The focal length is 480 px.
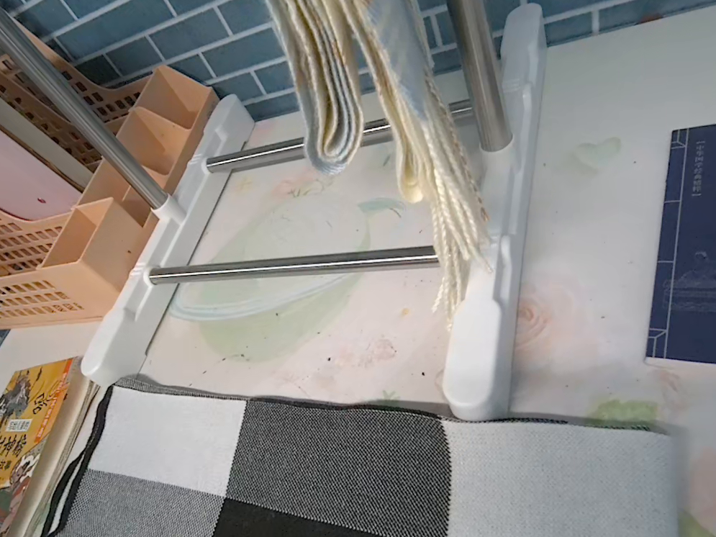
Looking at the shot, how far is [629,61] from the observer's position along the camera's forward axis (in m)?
0.470

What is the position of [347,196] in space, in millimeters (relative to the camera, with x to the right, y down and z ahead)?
(-13, -67, 516)

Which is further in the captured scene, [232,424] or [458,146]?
[232,424]

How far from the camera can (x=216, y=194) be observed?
23.82 inches

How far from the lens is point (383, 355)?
1.251ft

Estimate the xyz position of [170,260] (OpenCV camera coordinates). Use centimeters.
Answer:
(-21.0, -0.6, 53.1)

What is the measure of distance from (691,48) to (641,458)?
34.7cm

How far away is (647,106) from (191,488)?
0.471 m

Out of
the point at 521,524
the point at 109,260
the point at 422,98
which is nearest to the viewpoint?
the point at 422,98

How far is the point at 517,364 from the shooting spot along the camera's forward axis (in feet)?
1.100

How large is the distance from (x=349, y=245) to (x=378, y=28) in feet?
0.865

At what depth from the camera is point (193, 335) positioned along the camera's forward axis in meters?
0.484

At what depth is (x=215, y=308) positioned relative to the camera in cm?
49.6

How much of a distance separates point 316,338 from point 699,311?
0.270 meters

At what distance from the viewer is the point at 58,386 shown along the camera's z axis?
1.577ft

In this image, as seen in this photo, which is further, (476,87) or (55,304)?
(55,304)

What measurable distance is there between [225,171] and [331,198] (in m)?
0.173

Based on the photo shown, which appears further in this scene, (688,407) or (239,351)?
(239,351)

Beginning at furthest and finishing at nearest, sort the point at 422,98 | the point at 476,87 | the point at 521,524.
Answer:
1. the point at 476,87
2. the point at 521,524
3. the point at 422,98

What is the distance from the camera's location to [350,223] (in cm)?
49.1

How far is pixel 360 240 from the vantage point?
0.470 metres

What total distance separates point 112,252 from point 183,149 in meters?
0.173

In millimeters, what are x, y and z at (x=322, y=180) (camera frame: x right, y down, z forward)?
(-41, -88, 548)
